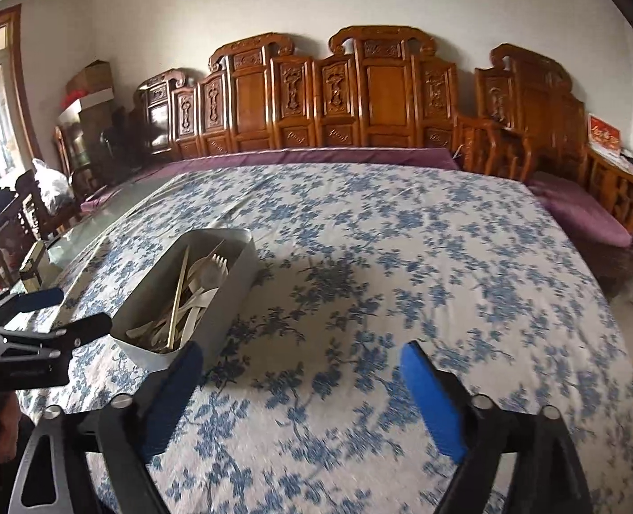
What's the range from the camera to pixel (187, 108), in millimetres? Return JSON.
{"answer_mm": 1369}
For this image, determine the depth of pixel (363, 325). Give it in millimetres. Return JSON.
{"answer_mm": 282}
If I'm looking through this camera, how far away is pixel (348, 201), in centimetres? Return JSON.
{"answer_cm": 51.6}
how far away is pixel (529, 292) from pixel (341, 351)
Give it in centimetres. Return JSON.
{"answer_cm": 27.0}
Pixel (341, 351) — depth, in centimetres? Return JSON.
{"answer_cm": 25.8}
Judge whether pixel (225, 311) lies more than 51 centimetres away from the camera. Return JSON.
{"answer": false}
